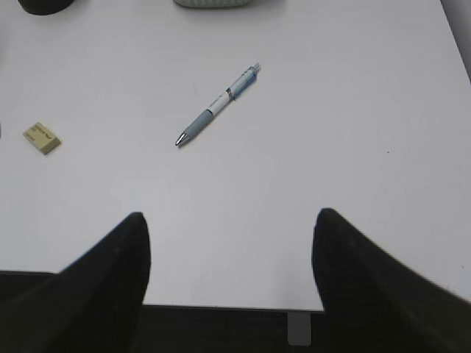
What's the z-distance of the eraser from the camera, in inches? Just the number. Answer: 14.9
how much distance between gripper fingers and the pen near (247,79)
[inches] Just the number. Answer: 12.6
how far is the eraser off the gripper centerline, left or right, in inches? Just the number. Positive means left. Answer: +7.8
